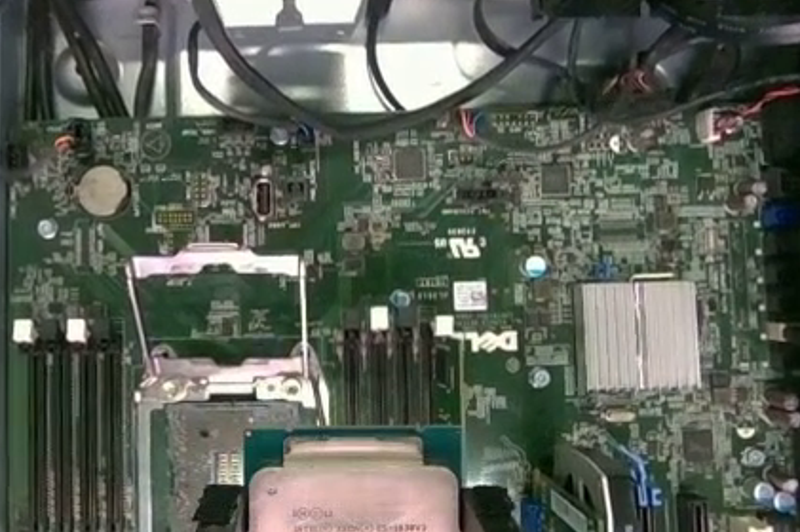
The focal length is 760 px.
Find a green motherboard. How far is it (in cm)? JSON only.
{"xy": [468, 284], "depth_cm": 29.9}
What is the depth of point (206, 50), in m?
0.322
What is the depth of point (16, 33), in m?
0.319
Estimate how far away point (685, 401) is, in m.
0.294
